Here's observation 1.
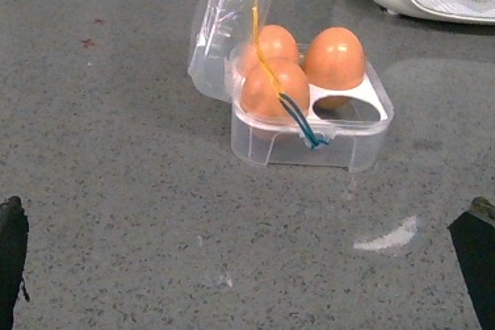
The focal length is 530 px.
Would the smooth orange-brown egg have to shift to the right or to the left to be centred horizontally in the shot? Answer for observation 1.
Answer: Left
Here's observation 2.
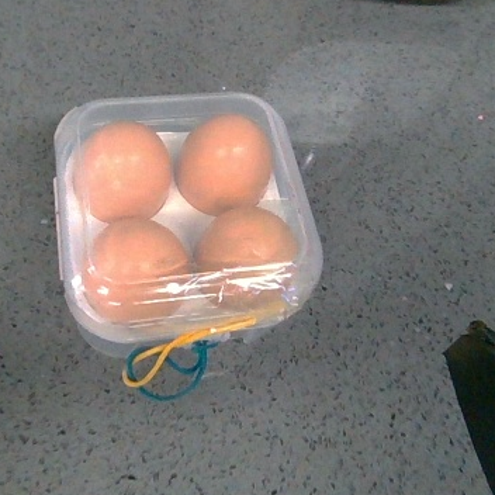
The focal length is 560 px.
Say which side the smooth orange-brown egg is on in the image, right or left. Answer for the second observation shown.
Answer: Left
